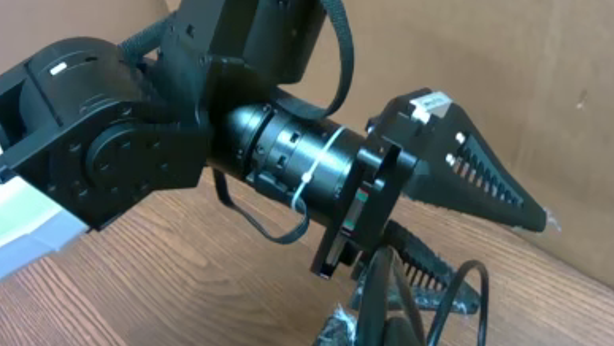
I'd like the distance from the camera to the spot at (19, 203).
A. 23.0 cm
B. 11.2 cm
A.

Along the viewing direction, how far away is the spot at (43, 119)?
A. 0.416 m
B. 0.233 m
B.

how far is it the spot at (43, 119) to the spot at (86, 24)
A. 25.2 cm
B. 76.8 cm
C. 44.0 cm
B.

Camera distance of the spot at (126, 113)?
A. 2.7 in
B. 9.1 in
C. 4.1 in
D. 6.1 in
B.

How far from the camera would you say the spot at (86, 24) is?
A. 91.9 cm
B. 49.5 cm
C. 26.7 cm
A.

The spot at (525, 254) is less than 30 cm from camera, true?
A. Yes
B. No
B.

